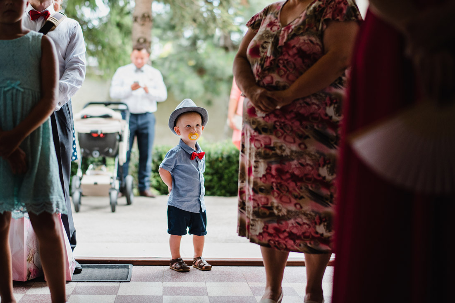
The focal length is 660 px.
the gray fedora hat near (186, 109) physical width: 0.8 ft
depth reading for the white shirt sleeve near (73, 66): 12.7 ft
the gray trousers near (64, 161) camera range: 12.9 ft
